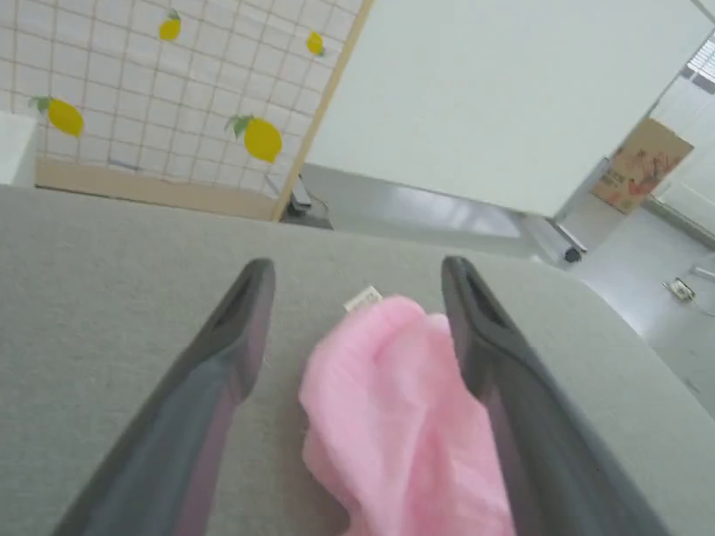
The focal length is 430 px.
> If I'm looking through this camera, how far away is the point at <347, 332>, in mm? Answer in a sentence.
The estimated depth of the point at <347, 332> from the camera is 249 millimeters.
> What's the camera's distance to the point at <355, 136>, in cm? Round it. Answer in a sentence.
The depth of the point at <355, 136> is 110 centimeters.
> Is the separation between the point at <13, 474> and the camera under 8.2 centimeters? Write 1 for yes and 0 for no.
0
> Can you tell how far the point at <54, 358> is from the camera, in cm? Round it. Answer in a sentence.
The z-distance from the camera to the point at <54, 358> is 20 centimeters.
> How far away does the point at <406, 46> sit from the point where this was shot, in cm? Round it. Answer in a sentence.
In camera coordinates, the point at <406, 46> has a depth of 96 centimeters.
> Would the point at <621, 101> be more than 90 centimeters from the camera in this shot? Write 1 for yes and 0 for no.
1
